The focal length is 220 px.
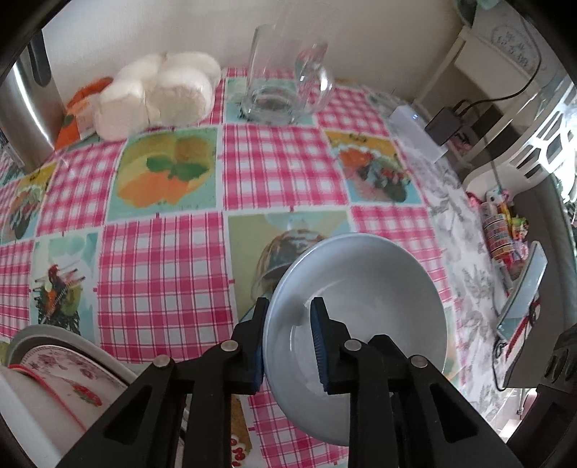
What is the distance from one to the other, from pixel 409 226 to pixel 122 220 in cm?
30.2

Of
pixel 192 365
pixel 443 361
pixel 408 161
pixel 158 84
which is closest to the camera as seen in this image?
pixel 192 365

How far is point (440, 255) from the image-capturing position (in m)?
0.229

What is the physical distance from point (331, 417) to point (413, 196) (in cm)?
26.3

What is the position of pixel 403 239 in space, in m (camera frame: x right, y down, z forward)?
(0.128, -0.009, 0.220)

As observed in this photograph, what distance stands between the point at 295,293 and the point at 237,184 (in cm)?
12.7

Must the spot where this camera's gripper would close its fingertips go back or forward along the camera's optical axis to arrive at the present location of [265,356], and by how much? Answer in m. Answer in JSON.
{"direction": "back", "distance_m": 0.043}

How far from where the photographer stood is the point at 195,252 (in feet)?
0.557

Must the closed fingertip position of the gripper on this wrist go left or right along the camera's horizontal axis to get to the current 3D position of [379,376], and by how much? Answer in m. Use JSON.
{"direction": "right", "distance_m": 0.031}

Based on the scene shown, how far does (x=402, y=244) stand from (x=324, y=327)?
0.170 metres

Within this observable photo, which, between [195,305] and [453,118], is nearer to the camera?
[195,305]

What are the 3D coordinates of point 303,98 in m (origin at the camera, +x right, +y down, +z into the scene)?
(0.019, -0.174, 0.215)

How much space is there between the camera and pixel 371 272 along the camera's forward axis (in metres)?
0.147

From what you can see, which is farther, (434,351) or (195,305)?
(195,305)

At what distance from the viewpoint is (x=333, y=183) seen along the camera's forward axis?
0.222 meters

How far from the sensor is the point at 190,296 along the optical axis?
0.158 meters

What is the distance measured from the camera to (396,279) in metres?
0.146

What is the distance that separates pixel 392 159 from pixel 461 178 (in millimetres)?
196

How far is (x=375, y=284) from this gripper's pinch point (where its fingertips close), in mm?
67

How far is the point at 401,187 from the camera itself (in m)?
0.248

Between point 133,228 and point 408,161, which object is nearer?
point 133,228

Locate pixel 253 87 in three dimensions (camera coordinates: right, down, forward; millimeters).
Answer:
(-42, -198, 219)

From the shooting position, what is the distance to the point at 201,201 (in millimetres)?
185

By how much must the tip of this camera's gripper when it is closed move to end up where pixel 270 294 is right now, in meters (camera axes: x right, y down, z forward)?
(-0.013, 0.002, 0.042)

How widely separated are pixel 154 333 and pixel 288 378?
10.9 cm

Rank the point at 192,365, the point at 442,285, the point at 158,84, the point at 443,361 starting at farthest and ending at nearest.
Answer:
the point at 442,285 > the point at 158,84 > the point at 443,361 > the point at 192,365

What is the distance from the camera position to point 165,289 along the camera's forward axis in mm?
154
